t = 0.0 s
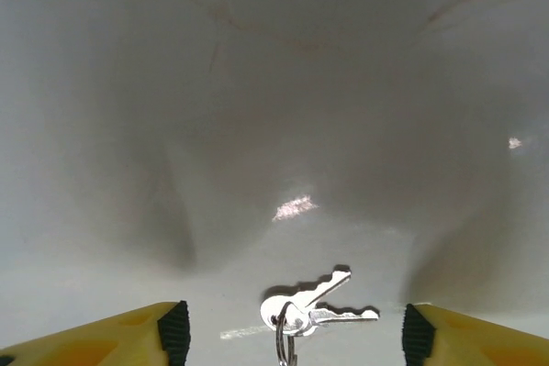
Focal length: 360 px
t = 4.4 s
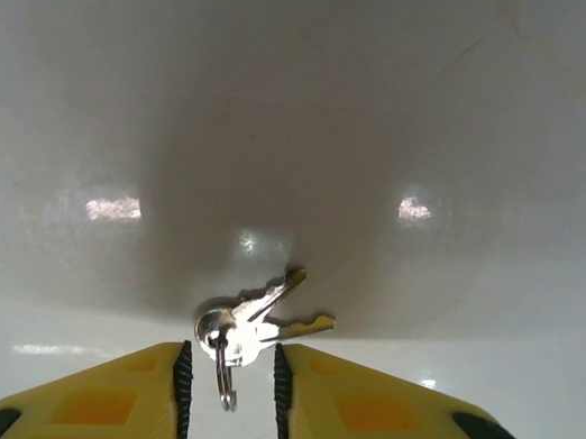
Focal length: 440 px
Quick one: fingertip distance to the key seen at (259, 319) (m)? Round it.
approx. 0.01 m
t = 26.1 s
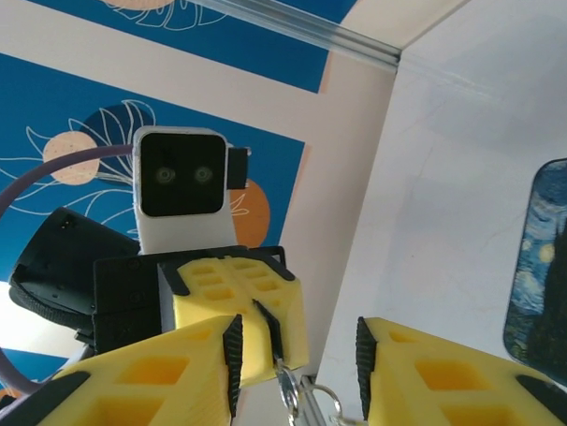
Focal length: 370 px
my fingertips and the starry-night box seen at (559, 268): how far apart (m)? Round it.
approx. 0.19 m
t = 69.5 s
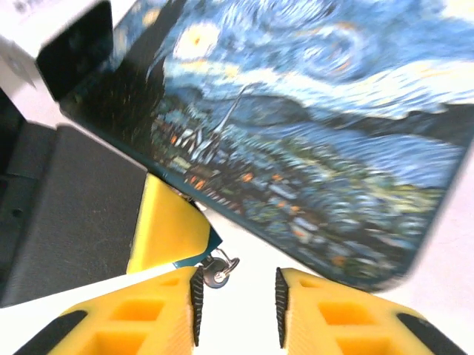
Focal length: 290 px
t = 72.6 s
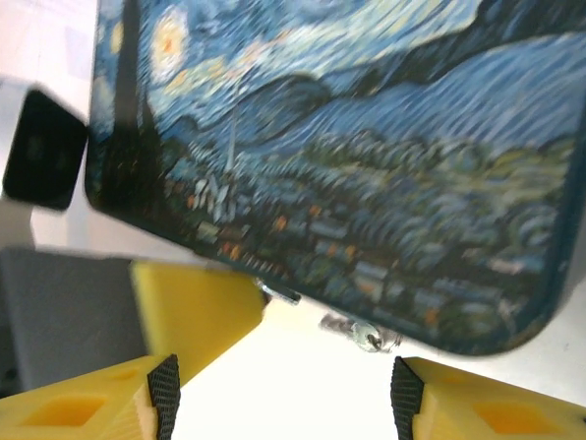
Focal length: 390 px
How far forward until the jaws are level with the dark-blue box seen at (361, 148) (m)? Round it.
approx. 0.02 m
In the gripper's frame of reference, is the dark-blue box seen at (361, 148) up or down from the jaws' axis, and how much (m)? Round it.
0.05 m up
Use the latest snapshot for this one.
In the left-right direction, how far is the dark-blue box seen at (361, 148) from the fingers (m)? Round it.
0.02 m right
